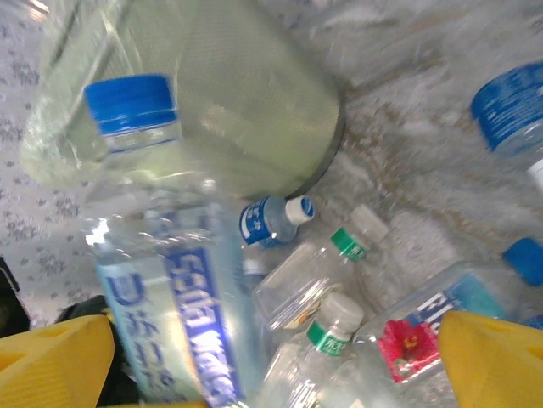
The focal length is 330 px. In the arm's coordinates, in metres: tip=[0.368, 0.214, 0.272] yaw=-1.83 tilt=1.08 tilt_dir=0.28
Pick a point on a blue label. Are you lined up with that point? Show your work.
Blue label: at (468, 295)
Where the gripper would land if lowered vertically: (501, 337)
Offset right in the image ≈ -0.001 m
Offset up in the image ≈ 0.028 m
Image right, in the arm's axes = (cos(yaw), sin(yaw)) = (cos(-1.83), sin(-1.83)) = (-0.256, -0.967)
Image up, in the arm's axes = (-sin(yaw), cos(yaw)) = (0.967, -0.256)
Move = offset right × image right + offset up × image up = -0.001 × (-0.256, -0.967) + 0.028 × (0.967, -0.256) = (0.027, -0.006) m
Target = tip + move = (0.368, 0.214) + (0.027, -0.006) = (0.395, 0.208) m
Distance to move = √(0.027² + (-0.006)²) = 0.028 m
Lined up (within 0.02 m)? 0.028 ≥ 0.02, so no
